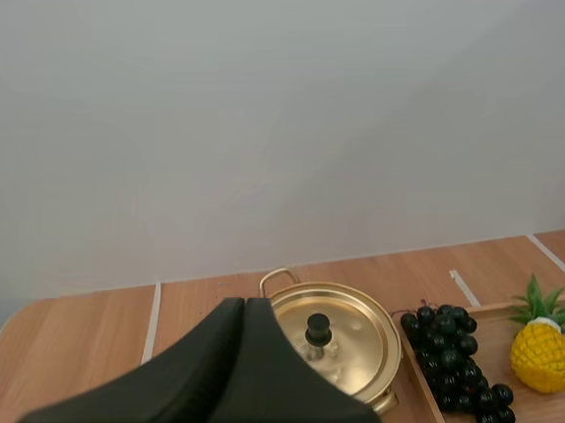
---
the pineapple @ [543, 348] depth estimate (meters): 0.384
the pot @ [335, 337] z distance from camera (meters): 0.406
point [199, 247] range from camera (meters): 0.571
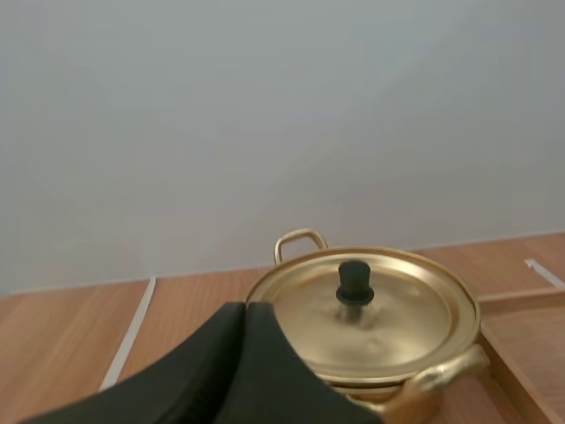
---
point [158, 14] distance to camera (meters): 0.393
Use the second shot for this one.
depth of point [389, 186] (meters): 0.476
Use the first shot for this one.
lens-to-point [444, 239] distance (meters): 0.620
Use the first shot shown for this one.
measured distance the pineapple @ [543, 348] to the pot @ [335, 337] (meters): 0.213
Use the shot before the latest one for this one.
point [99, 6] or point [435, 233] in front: point [99, 6]
